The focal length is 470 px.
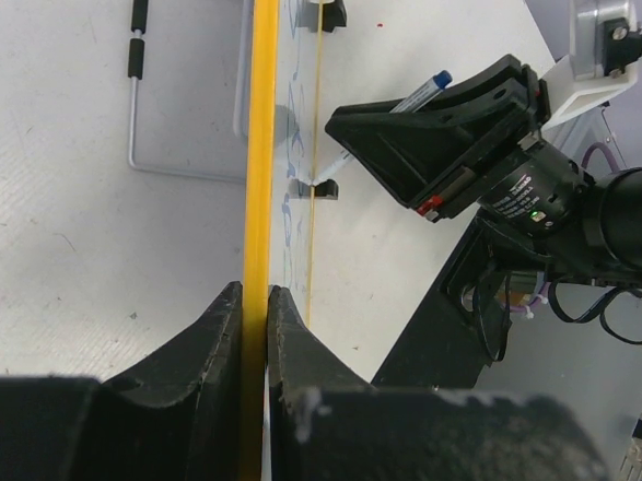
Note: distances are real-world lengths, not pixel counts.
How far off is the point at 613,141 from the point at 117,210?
712mm

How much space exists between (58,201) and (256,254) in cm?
24.2

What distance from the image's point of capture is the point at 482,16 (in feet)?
1.812

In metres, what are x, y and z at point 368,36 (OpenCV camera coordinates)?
(0.043, -0.193, 0.453)

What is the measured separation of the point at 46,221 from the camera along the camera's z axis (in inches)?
11.57

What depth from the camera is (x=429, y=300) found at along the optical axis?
50.8cm

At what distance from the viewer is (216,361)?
0.084 metres

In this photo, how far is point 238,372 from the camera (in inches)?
4.01

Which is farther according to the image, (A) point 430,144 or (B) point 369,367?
(B) point 369,367

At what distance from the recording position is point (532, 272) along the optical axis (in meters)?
0.572

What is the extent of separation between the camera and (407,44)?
484 millimetres

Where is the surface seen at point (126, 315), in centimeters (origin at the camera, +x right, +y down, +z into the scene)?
(-13.9, 5.4, 32.5)

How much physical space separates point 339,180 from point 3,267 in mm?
277

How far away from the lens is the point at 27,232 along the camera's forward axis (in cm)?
28.8

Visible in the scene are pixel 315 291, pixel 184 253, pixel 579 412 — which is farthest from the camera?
pixel 579 412

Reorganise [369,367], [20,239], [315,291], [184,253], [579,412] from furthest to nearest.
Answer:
[579,412], [369,367], [315,291], [184,253], [20,239]

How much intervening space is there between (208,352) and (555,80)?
28.3 cm

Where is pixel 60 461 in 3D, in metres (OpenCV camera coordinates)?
(-0.017, 0.014, 0.029)

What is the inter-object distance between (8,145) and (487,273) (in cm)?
47.7

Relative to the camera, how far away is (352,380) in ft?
0.254

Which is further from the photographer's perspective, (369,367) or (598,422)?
(598,422)

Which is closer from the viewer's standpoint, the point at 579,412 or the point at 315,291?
the point at 315,291

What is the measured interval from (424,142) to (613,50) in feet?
0.346
